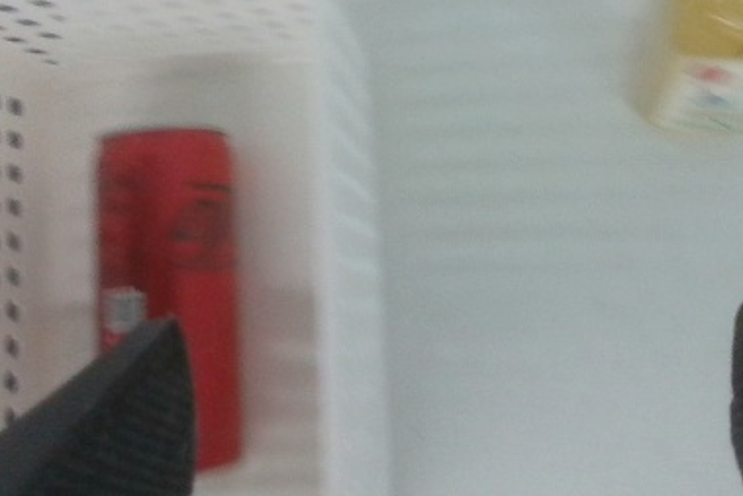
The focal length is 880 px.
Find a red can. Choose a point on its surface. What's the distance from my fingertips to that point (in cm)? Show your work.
Where the fingertips would meet: at (482, 360), depth ≈ 11.9 cm
Red can: at (163, 169), depth ≈ 35.1 cm
Ahead = object depth - fingertip depth = 35.1 - 11.9 = 23.2 cm
Right of the fingertips ≈ -11.8 cm
Down from the fingertips ≈ -2.0 cm
Straight-line distance = √(ahead² + right² + down²) = √(23.2² + (-11.8)² + (-2.0)²) = 26.1 cm
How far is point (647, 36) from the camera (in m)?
0.397
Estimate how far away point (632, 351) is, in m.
0.376
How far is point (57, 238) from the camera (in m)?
0.401
